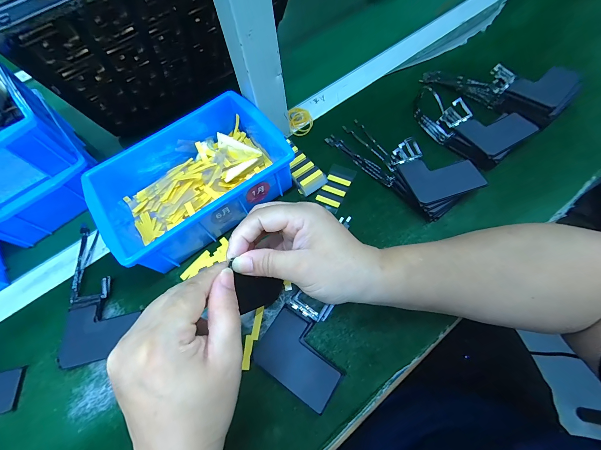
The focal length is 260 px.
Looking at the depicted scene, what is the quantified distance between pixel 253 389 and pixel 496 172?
0.358 meters

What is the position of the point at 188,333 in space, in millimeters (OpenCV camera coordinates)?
(-62, 59, 145)

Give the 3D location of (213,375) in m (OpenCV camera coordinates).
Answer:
(-0.047, 0.081, 0.142)

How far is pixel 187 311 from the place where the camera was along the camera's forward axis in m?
0.149

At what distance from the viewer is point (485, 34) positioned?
43.2 cm

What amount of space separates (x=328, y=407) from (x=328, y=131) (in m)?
0.324

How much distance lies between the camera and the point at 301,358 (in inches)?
9.34

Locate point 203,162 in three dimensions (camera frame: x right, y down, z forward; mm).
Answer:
(-124, -80, 337)

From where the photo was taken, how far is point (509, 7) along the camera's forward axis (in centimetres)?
46.6

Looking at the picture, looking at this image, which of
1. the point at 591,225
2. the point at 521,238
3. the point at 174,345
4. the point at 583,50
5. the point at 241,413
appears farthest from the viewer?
the point at 591,225

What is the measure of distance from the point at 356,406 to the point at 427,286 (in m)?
0.120

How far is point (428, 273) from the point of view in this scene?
0.196m

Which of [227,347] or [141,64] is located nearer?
[227,347]

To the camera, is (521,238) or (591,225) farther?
(591,225)

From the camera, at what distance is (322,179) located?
1.065 feet

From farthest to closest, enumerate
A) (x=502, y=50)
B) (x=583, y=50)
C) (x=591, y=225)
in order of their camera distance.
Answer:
(x=591, y=225)
(x=583, y=50)
(x=502, y=50)

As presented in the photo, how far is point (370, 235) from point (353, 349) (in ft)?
0.387

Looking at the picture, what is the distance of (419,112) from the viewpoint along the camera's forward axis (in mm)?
350

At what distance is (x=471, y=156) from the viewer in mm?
320

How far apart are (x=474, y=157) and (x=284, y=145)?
0.229 metres

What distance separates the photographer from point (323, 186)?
1.075 ft

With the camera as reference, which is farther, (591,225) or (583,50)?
(591,225)

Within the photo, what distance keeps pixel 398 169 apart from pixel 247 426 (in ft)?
0.962
